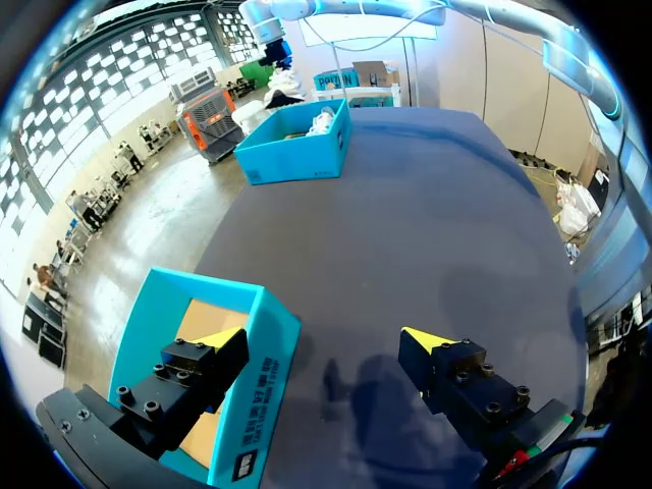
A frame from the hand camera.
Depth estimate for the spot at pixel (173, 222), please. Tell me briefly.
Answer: The camera is separated from the spot at pixel (173, 222) by 2264 millimetres.
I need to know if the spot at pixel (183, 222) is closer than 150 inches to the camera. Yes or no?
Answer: Yes
